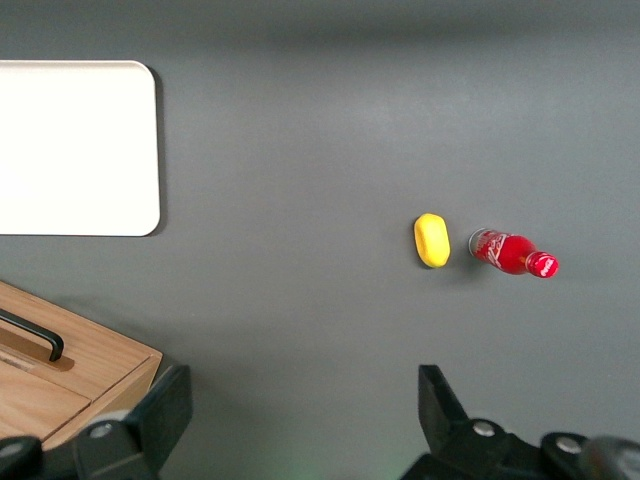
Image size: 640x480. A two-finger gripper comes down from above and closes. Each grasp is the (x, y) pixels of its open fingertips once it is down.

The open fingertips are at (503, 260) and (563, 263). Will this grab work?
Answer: Yes

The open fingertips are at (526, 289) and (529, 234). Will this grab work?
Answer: Yes

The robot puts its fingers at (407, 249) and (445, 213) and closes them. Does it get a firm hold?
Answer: Yes

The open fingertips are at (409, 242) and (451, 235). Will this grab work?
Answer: Yes

